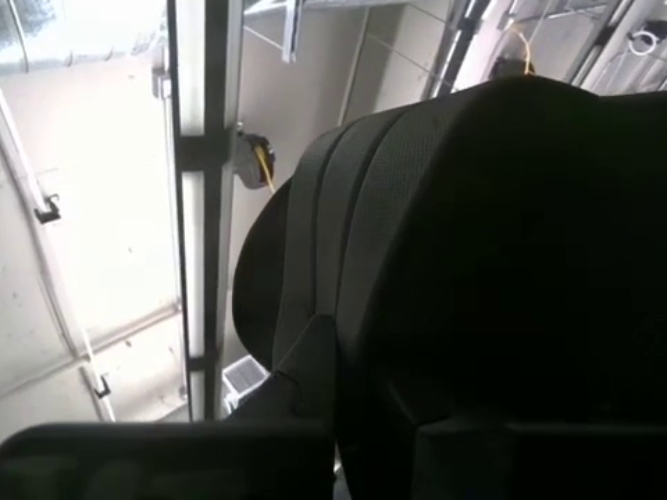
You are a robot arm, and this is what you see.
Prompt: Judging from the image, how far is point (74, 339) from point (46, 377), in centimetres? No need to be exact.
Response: 31cm

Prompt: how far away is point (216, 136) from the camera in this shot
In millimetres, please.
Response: 1389mm

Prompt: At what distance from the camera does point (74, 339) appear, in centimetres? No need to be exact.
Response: 265cm

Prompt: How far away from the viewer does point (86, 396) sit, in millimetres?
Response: 2967mm

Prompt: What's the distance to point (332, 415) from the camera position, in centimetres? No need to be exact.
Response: 6cm

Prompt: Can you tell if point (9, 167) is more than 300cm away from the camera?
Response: No

